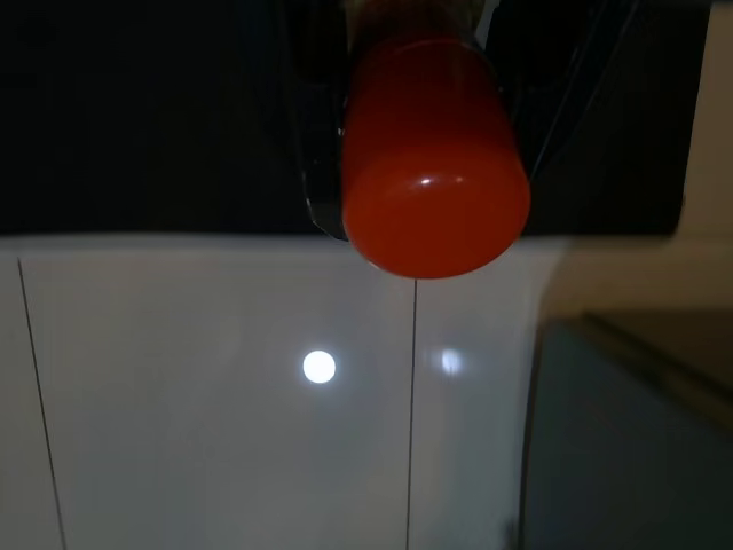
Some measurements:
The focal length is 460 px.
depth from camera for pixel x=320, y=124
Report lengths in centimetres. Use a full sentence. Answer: The range from the camera to pixel x=320, y=124 is 6.7 centimetres.
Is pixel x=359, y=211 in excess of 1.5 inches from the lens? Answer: yes
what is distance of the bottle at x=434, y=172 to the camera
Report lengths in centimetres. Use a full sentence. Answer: The depth of the bottle at x=434, y=172 is 6.0 centimetres.
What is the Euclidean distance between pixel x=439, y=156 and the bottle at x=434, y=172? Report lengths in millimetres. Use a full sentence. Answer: The real-world distance between pixel x=439, y=156 and the bottle at x=434, y=172 is approximately 2 millimetres.
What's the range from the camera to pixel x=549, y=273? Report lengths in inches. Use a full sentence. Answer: From where the picture was taken, pixel x=549, y=273 is about 27.5 inches away.
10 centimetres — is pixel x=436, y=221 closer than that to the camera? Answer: yes
